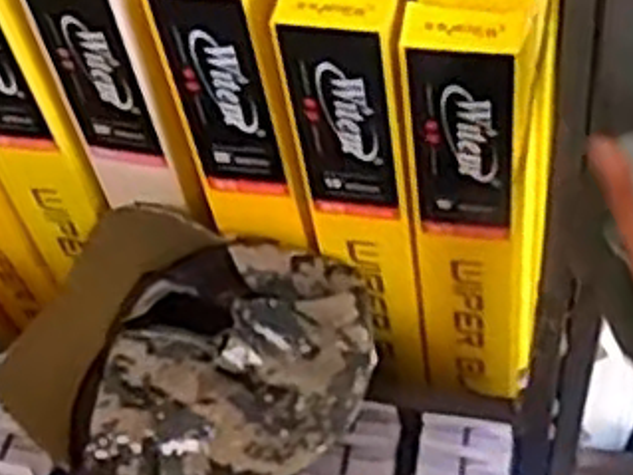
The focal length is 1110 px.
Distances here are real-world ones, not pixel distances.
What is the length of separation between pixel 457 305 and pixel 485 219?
9.2 cm

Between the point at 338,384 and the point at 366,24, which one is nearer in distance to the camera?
the point at 366,24

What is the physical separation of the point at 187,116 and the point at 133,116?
0.04 m

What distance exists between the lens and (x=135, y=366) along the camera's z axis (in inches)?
26.06

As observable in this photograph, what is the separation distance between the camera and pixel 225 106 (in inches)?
23.06

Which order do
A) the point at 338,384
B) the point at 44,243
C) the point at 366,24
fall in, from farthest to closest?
1. the point at 44,243
2. the point at 338,384
3. the point at 366,24

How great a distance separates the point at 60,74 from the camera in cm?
61.3

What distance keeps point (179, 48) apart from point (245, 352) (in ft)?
0.59

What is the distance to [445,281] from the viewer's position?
65.3 cm

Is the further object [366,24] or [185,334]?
[185,334]

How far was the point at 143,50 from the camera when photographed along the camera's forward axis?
1.890ft

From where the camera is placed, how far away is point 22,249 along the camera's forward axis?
78.9 centimetres

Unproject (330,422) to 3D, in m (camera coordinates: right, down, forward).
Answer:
(0.008, 0.103, 0.636)

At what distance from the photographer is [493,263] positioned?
67.1cm

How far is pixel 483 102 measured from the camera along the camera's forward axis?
515 millimetres

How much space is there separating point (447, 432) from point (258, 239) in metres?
0.16

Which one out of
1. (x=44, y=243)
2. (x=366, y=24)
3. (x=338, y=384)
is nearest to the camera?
(x=366, y=24)

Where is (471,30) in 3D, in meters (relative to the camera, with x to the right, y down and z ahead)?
(0.071, -0.094, 0.497)

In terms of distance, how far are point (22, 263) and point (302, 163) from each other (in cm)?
29.0

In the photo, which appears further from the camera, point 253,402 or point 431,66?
point 253,402

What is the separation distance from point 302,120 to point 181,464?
8.04 inches

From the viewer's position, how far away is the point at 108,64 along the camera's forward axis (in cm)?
59.5

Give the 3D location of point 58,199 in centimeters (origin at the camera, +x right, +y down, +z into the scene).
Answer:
(-16.7, -2.5, 72.9)
